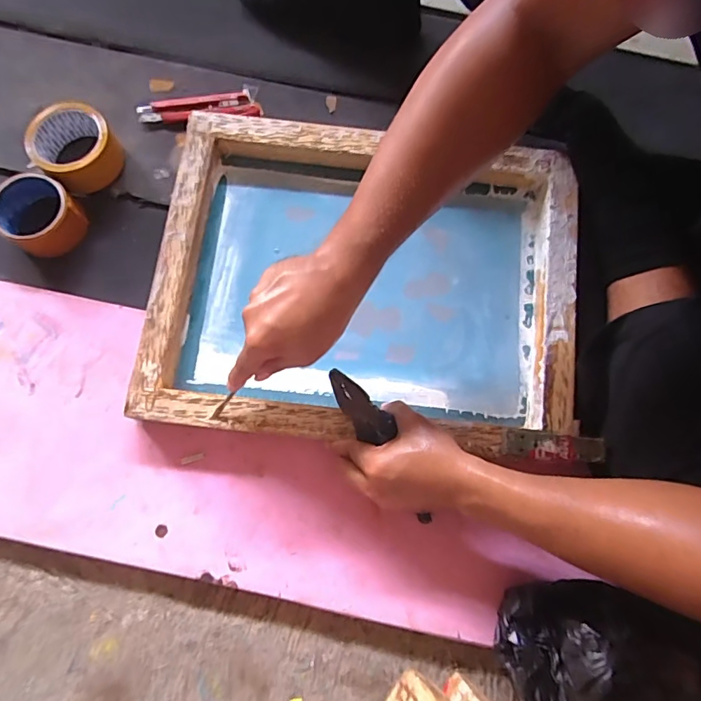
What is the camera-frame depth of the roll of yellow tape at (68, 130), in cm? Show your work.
Opposite edges: (24, 148), (123, 149)
True size parallel to the image plane ≈ 12.3 cm
Size in the image = √((123 - 24)² + (149 - 148)²) = 99 px
Focal length ≈ 480 px
Depth = focal length × true size / size in the image = 480 × 12.3 / 99 = 59.6 cm
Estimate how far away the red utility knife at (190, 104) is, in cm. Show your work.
Opposite edges: (136, 113), (255, 102)
True size parallel to the image plane ≈ 15.6 cm
Size in the image = √((255 - 136)² + (113 - 102)²) = 120 px
Depth = focal length × true size / size in the image = 480 × 15.6 / 120 = 62.4 cm
